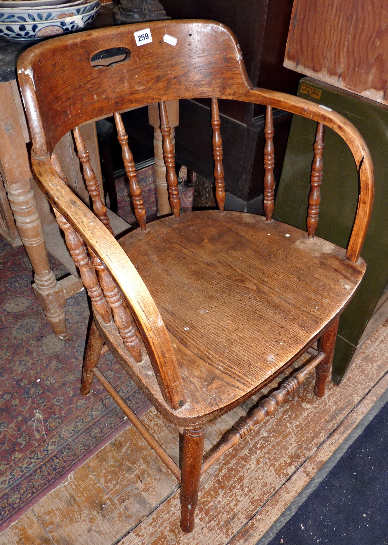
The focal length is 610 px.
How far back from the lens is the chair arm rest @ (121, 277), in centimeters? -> about 89.5 cm
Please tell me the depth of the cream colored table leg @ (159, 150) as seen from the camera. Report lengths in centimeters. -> about 181.8 cm
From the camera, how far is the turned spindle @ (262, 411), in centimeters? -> about 121.4 cm
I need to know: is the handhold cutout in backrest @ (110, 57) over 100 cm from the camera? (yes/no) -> yes
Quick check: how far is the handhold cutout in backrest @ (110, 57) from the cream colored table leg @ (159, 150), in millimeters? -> about 483 mm
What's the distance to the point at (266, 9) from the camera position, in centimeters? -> about 139.6 cm
